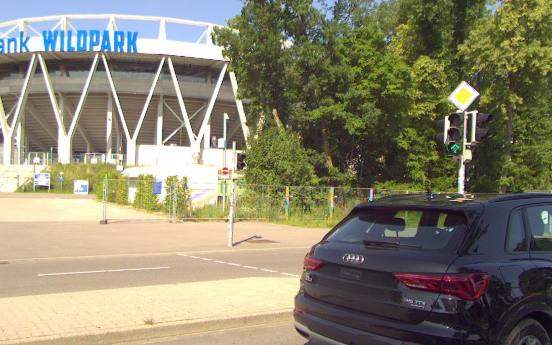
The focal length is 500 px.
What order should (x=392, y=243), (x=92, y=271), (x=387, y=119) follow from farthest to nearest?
(x=387, y=119)
(x=92, y=271)
(x=392, y=243)

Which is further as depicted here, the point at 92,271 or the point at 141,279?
the point at 92,271

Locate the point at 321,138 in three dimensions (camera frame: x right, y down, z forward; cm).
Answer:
(289, -210, 3374)

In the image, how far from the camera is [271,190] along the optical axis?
102 ft

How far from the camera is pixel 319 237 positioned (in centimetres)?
408

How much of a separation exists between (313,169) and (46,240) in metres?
21.6

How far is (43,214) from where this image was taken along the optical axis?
23.6 meters

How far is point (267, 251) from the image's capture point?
14.8 metres

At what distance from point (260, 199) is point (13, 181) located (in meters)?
43.9

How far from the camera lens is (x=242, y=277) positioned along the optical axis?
8.32 meters

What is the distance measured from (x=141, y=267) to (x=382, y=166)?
110 ft

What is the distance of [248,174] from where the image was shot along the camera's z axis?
3220 cm

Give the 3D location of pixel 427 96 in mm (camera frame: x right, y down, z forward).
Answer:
(10559, -5136, 37721)

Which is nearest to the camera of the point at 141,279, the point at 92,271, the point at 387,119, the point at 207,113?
the point at 141,279

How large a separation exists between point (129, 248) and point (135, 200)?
20.1 m

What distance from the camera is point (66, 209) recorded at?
27807 mm

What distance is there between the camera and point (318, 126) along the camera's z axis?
112 feet

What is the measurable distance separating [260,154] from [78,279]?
79.2 feet

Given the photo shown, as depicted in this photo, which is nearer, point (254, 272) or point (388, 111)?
point (254, 272)

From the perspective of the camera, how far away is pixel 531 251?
13.1ft

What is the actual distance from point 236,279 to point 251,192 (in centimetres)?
2221

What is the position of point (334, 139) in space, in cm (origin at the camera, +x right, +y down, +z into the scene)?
(397, -222, 3629)

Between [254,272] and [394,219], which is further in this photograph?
[254,272]
